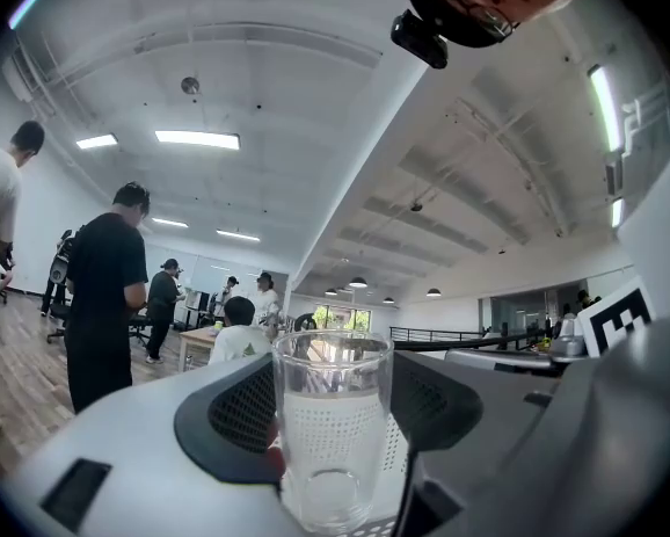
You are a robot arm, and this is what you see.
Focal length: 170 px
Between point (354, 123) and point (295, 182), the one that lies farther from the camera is point (295, 182).
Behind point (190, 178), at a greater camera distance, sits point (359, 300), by 4.6 m.
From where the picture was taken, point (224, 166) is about 2.8 m away.
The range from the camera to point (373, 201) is 3.7 m.
